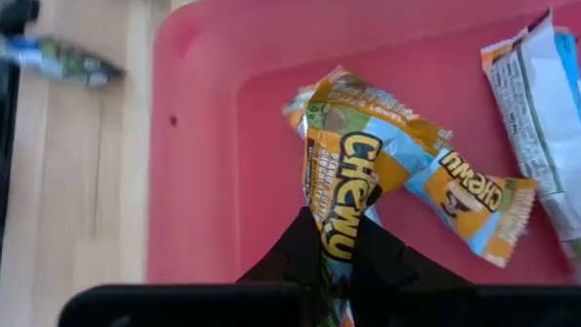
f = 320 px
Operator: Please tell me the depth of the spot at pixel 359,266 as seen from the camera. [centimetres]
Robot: 7.7 centimetres
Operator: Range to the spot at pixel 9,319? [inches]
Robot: 10.5 inches
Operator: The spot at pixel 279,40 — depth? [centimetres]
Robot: 18.5 centimetres
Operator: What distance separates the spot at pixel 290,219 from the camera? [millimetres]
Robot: 196 millimetres
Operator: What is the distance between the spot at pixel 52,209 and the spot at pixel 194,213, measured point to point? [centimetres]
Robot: 17.6 centimetres
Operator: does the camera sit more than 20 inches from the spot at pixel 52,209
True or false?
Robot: false
